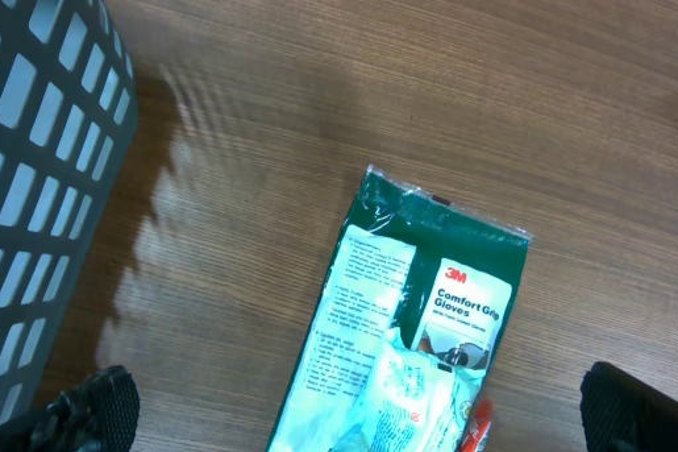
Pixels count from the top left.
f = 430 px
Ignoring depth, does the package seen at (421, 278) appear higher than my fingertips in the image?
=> yes
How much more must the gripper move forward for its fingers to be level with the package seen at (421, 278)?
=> 18.6 cm
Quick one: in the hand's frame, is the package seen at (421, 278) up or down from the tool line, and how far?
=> 8.5 cm down
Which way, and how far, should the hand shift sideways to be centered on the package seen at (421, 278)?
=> 4.3 cm to the right
